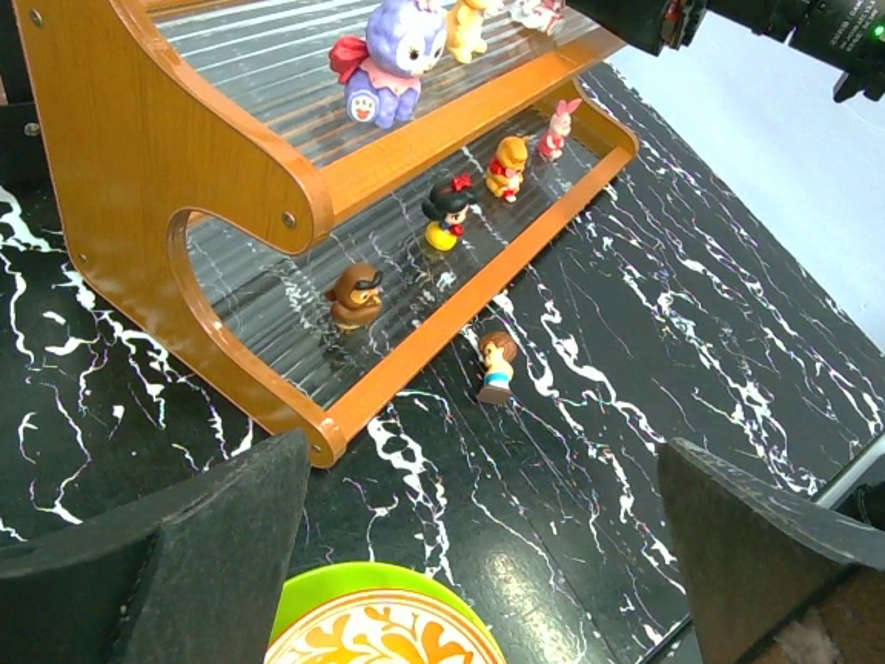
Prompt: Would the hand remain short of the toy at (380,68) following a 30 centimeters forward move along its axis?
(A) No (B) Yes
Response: A

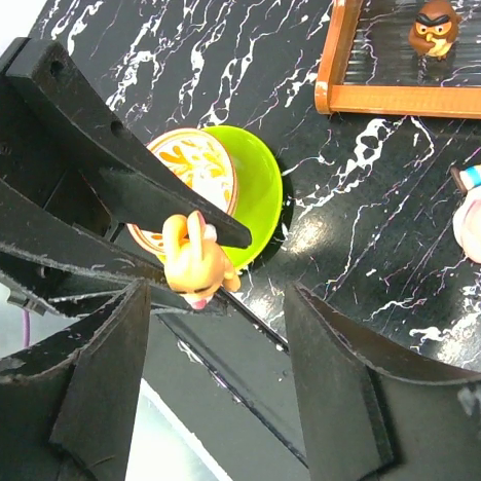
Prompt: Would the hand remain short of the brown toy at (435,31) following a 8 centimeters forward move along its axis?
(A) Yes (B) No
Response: A

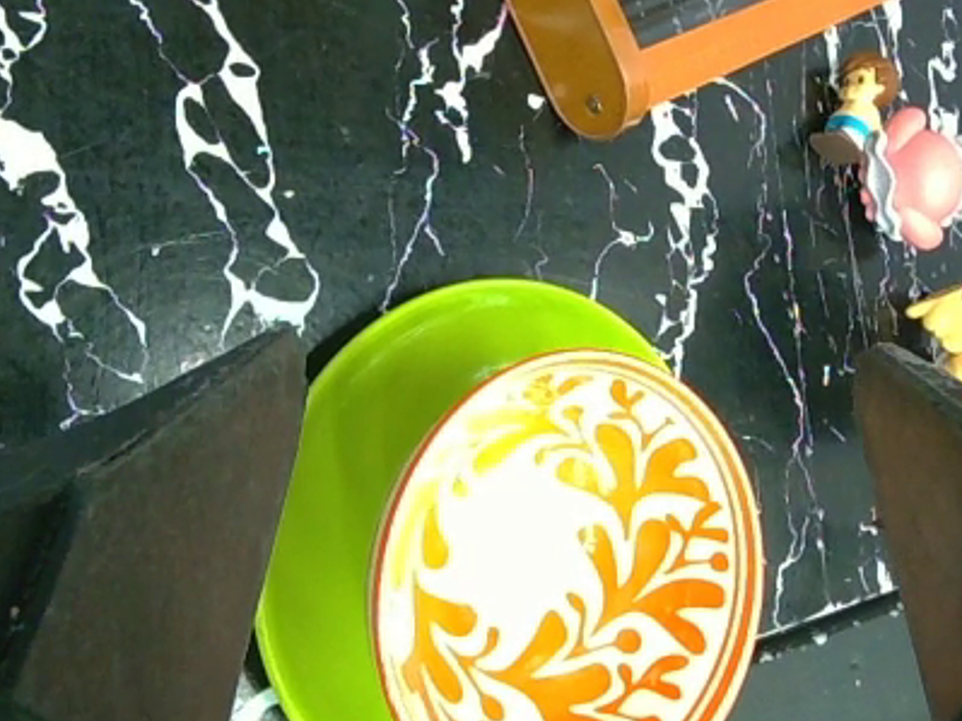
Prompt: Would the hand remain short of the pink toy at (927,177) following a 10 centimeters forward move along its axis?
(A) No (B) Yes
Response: B

